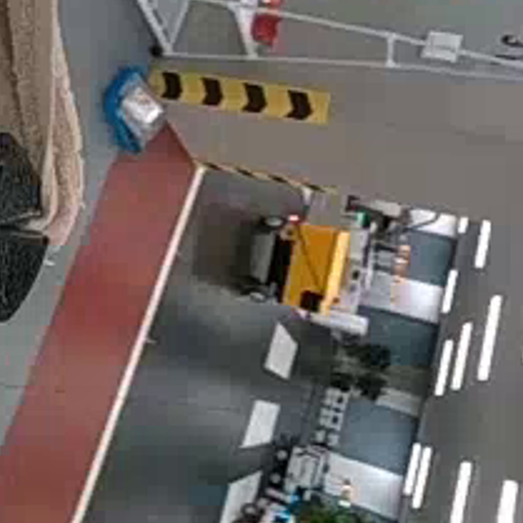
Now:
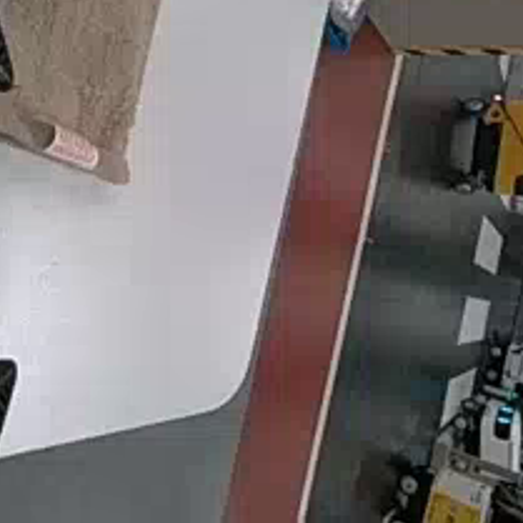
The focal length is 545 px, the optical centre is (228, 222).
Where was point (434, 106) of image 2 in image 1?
[234, 217]
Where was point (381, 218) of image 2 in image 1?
[166, 319]
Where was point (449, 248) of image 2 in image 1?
[238, 353]
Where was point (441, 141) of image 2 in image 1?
[240, 250]
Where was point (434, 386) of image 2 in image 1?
[212, 491]
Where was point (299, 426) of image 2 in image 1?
out of view
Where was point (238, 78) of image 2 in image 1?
out of view
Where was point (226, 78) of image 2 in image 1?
out of view
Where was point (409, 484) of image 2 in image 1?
out of view
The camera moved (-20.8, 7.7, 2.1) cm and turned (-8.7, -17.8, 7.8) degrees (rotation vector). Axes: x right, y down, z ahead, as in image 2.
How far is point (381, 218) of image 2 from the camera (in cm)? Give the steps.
Match in image 1: (166, 319)
Lens distortion: small
With the camera's turn undone = (166, 319) rotated by (8.7, 17.8, -7.8) degrees = (345, 232)
Disparity in x = 345 - 381 = -36 px
Pixels from centre = 345 - 228 = 117 px
Depth = (focal length * move right - pixels from centre * move ahead) / disparity = (545 * (-20.8) - 117 * 2.1) / (-36) = (-11336 - 245.7) / (-36) = -11581.7 / (-36) = 321.7 cm
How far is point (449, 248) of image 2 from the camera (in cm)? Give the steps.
Match in image 1: (238, 353)
Lens distortion: small
With the camera's turn undone = (238, 353) rotated by (8.7, 17.8, -7.8) degrees = (425, 258)
Disparity in x = 425 - 449 = -24 px
Pixels from centre = 425 - 228 = 197 px
Depth = (focal length * move right - pixels from centre * move ahead) / disparity = (545 * (-20.8) - 197 * 2.1) / (-24) = (-11336 - 413.7) / (-24) = -11749.7 / (-24) = 489.6 cm
